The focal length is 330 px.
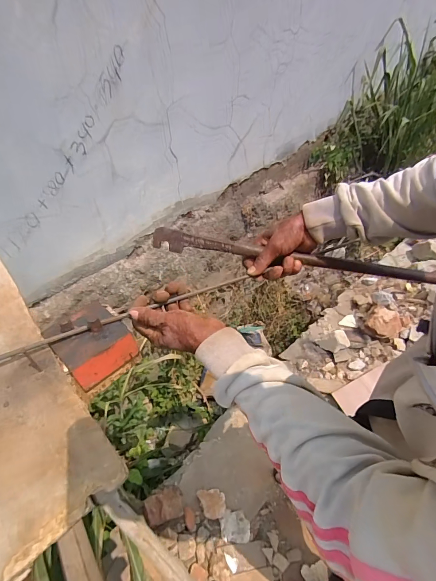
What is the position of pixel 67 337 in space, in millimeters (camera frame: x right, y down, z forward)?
(-206, 65, 448)

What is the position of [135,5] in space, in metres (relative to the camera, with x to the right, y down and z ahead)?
(-0.268, -0.934, 1.087)

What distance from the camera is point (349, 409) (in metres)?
1.254

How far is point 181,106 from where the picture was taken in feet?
4.552

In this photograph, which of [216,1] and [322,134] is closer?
[216,1]

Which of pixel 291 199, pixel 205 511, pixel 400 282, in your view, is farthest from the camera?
pixel 291 199

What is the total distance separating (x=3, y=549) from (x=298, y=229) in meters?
0.501

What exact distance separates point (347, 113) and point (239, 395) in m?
2.552

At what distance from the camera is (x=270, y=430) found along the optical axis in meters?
0.343

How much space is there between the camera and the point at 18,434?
362mm

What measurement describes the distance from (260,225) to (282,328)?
67.2 cm

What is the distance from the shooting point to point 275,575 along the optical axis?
99.8cm

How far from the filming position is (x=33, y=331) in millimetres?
473

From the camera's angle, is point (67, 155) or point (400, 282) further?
point (400, 282)

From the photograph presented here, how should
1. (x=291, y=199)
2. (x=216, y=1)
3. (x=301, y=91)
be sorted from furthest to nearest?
(x=291, y=199) → (x=301, y=91) → (x=216, y=1)

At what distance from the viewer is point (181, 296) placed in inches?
19.57

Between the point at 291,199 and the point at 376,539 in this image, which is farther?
the point at 291,199

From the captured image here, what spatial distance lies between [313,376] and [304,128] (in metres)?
1.593

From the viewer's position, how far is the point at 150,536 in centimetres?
95.7

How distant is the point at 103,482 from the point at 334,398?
3.903 feet

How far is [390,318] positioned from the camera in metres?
1.471

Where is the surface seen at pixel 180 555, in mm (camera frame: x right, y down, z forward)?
(-120, 847, 1027)

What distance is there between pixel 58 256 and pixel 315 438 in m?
1.272
